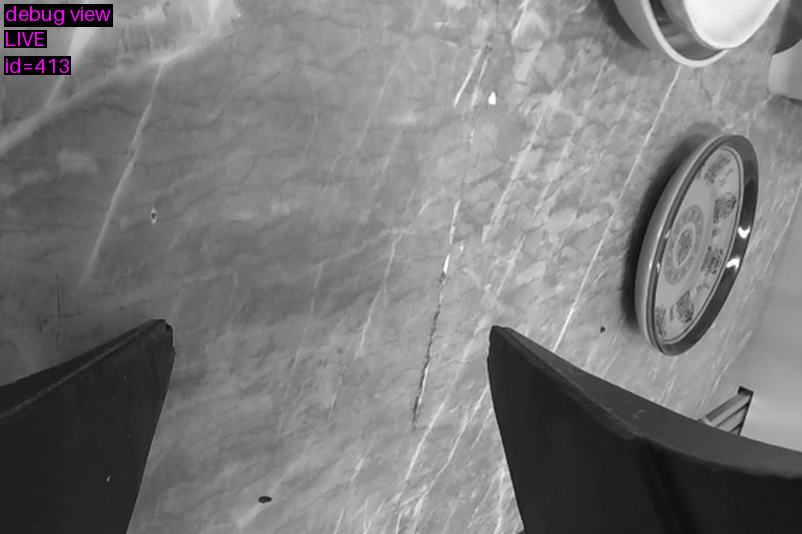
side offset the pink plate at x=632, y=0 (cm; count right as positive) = +12
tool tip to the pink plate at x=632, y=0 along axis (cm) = 15
